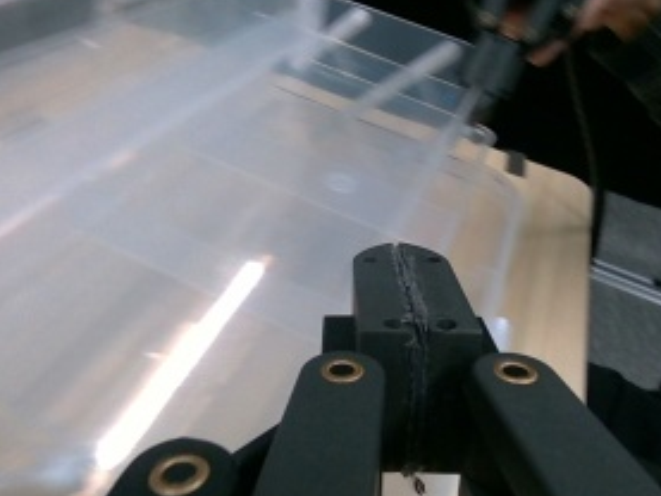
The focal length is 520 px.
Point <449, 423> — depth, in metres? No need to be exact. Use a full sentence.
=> In this image, the depth of point <449, 423> is roughly 0.08 metres.
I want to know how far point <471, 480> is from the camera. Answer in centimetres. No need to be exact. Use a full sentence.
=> From the lens, point <471, 480> is about 8 centimetres away.
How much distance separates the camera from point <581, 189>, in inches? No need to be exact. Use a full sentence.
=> From the viewpoint of this photo, point <581, 189> is 21 inches away.
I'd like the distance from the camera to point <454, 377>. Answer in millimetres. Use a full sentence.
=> The distance from the camera to point <454, 377> is 80 millimetres.
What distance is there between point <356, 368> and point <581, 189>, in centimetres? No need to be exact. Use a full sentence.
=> Measured in 3D, the distance from point <356, 368> to point <581, 189> is 54 centimetres.
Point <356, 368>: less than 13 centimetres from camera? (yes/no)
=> Yes
